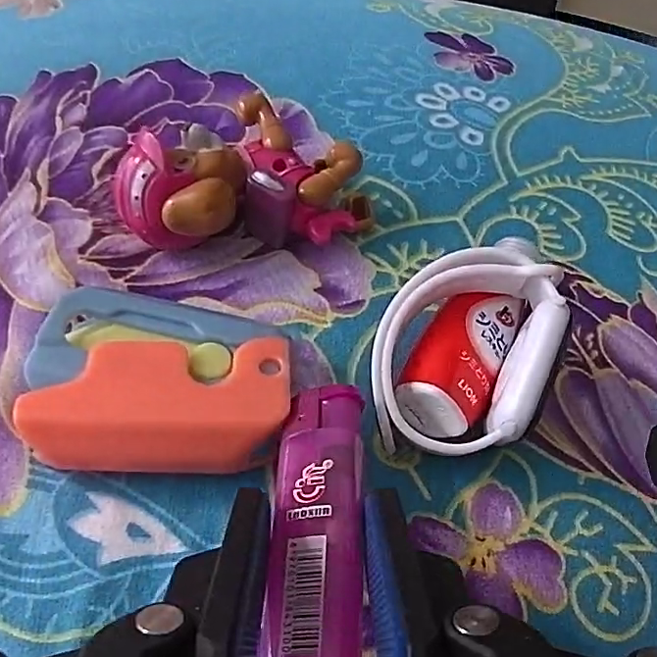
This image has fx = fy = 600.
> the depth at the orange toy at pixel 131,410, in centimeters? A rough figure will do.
Approximately 14 centimeters.
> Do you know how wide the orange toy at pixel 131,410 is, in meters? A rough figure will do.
Close to 0.03 meters.
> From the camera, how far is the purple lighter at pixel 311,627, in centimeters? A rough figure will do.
Roughly 10 centimeters from the viewpoint.
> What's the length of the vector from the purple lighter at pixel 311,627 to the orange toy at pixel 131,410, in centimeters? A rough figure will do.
~7 centimeters
